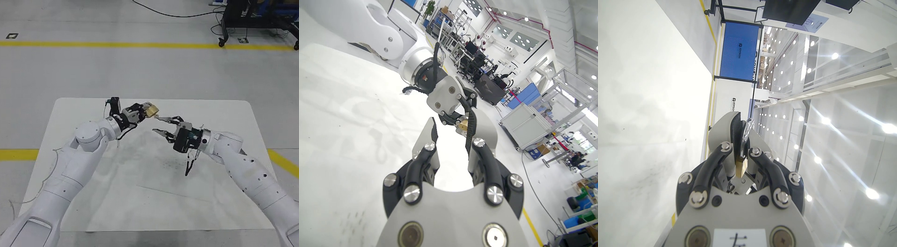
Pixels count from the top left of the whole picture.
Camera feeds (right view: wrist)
Q1. Determine the length of the blue panel seen at (737,53).
A1. 1.41 m

Q2. How wide is the blue panel seen at (737,53) from the gripper's point of view?
A2. 0.89 m

Q3. What depth would a depth sensor at the camera report for the blue panel seen at (737,53)?
A3. 2.99 m

